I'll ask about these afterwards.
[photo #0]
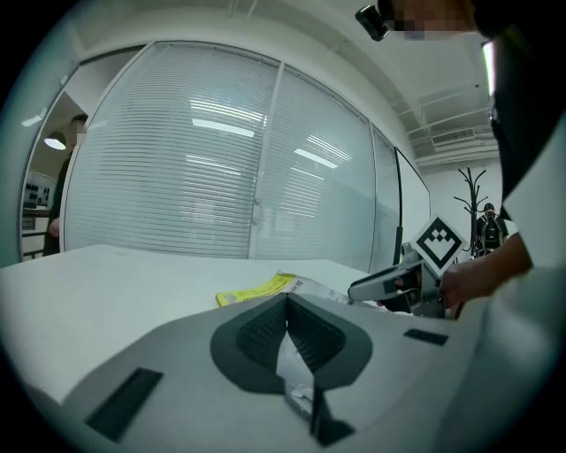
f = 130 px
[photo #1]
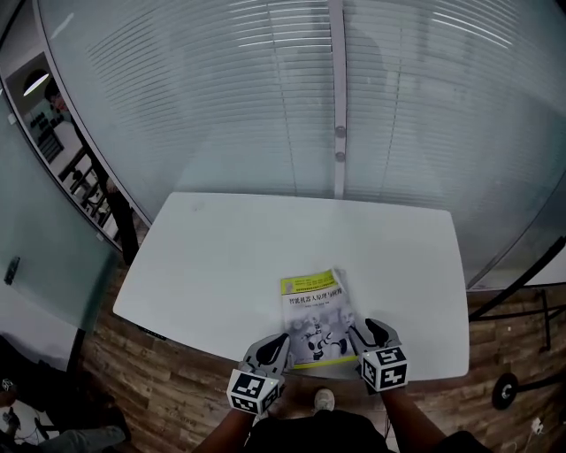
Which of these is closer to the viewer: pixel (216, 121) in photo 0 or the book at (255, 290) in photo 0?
The book at (255, 290) in photo 0.
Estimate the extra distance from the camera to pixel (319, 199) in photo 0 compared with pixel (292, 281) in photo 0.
19.9 inches.
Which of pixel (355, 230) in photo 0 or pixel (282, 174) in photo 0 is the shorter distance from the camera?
Pixel (282, 174) in photo 0.
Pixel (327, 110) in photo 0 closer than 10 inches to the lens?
No.
